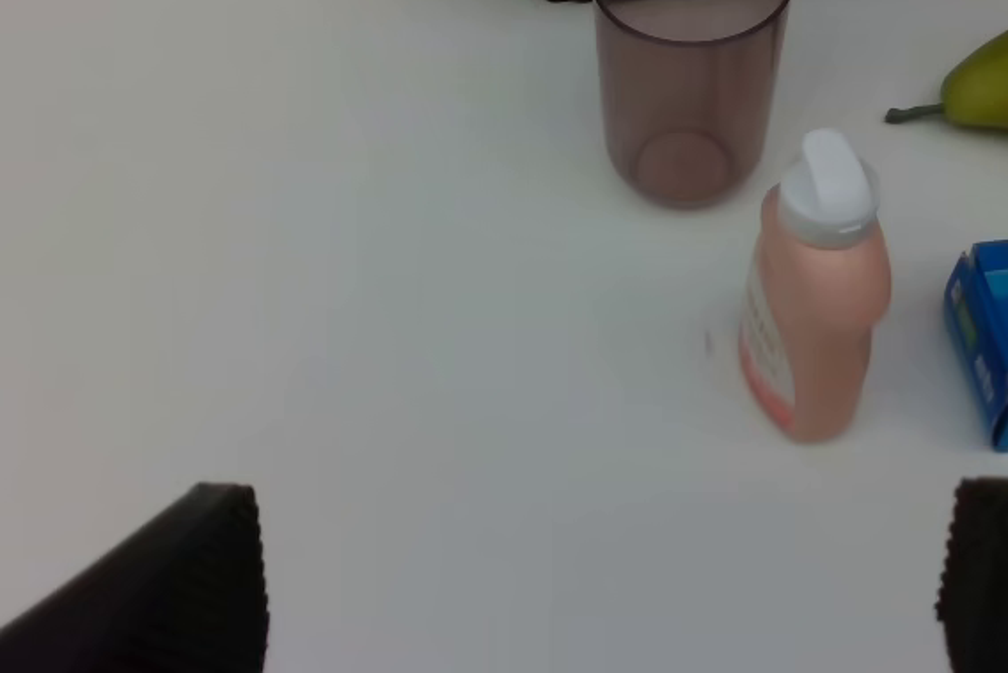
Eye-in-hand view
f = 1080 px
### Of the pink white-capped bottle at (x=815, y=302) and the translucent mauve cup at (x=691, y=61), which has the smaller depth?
the pink white-capped bottle

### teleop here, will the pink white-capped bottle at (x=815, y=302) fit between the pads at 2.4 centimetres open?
no

